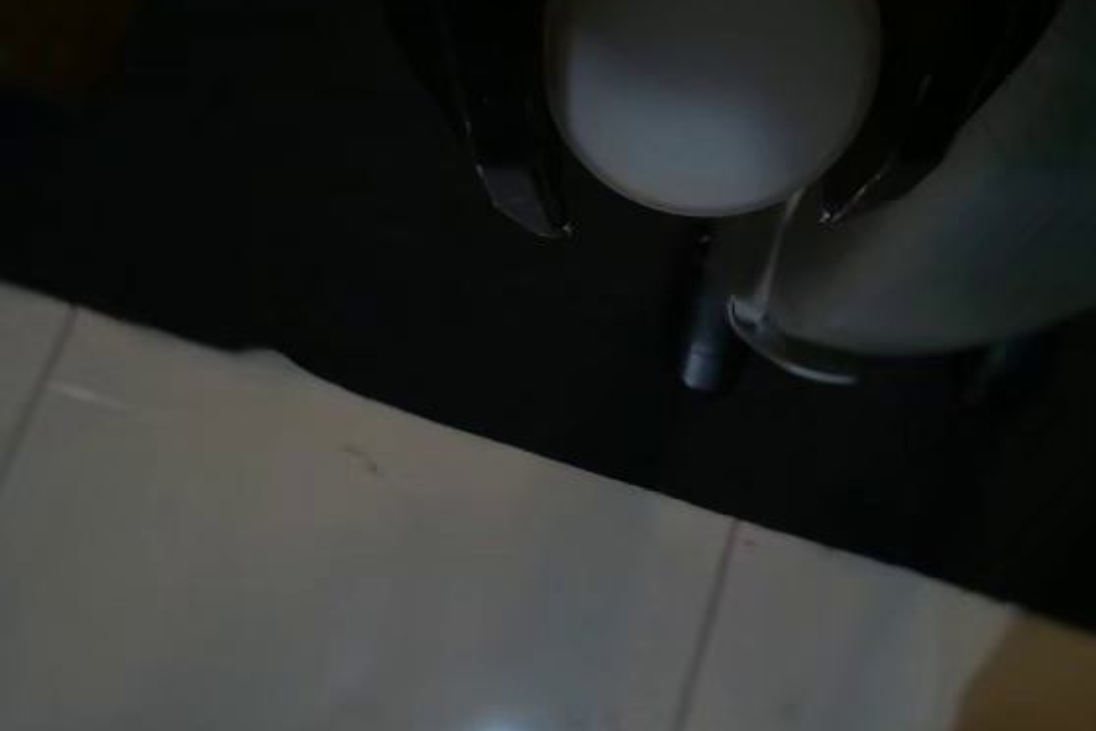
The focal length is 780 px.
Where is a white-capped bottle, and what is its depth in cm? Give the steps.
Position in the image: (712, 42)
Edges: (547, 19), (876, 19)
Size in the image = 876 − 547 = 329 px
Physical size ≈ 3.3 cm
Distance from the camera = focal length × physical size ÷ size in the image = 780 × 3.3 ÷ 329 = 7.8 cm
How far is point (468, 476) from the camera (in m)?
0.55
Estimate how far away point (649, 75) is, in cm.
8.0
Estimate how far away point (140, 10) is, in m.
0.54
